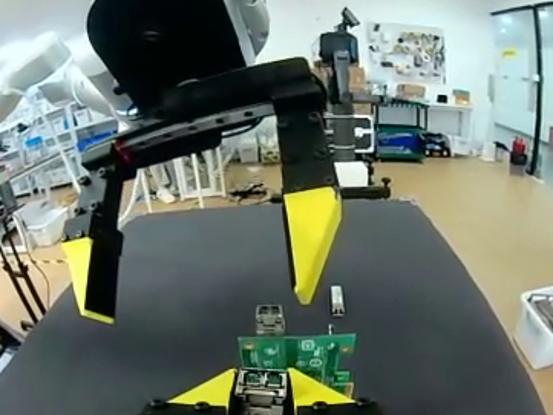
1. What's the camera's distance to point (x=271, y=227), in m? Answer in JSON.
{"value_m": 0.620}
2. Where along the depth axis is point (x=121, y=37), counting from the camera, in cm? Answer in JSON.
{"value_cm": 12.5}
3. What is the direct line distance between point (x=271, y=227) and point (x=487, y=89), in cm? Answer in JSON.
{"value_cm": 451.2}
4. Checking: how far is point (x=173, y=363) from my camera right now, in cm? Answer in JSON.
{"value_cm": 32.2}
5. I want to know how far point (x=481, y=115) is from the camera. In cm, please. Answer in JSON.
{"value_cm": 372.6}
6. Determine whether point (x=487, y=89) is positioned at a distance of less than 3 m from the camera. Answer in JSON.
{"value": false}
